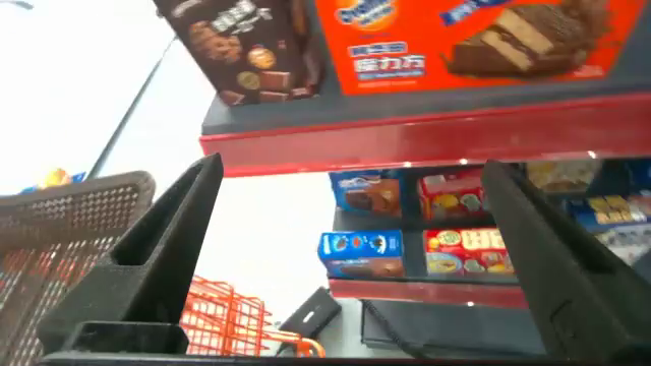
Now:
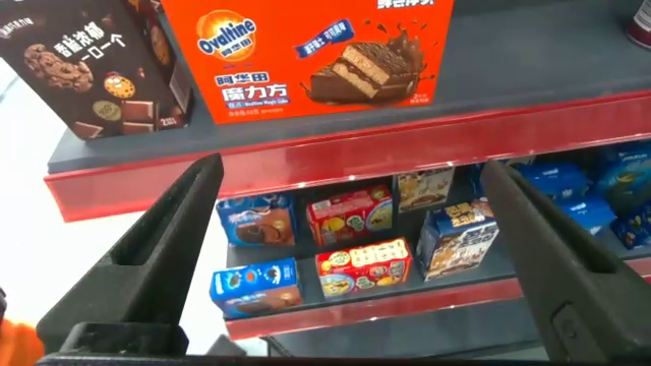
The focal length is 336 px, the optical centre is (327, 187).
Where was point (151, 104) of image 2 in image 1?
[286, 74]
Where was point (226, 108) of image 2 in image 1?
[356, 79]
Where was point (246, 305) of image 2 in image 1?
[349, 268]
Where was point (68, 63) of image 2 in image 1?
[222, 37]
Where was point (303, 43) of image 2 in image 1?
[451, 8]
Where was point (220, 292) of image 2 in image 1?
[327, 252]
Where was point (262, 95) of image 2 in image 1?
[396, 66]
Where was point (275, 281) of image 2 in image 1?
[379, 250]
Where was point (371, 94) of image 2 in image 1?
[525, 66]
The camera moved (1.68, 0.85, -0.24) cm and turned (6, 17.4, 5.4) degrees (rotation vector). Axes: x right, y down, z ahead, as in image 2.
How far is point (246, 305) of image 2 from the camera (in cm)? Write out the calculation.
Match in image 1: (349, 268)
Lens distortion: small
With the camera's turn undone = (349, 268) rotated by (-6, -17.4, -5.4) degrees = (254, 311)
Disparity in x = 254 - 246 = 8 px, too small to triangulate
Depth by eye ≈ 56.7 cm
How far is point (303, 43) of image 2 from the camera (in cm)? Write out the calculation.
Match in image 1: (451, 8)
Lens distortion: small
With the camera's turn undone = (451, 8) rotated by (-6, -17.4, -5.4) degrees = (327, 54)
Disparity in x = 327 - 303 = 24 px
Pixels from centre = 327 - 327 = 0 px
Depth = (focal length × move right - pixels from centre × move ahead) / disparity = (336 × 1.68 - 0 × (-0.24)) / 24 = (564.48 - 0) / 24 = 564.48 / 24 = 23.5 cm
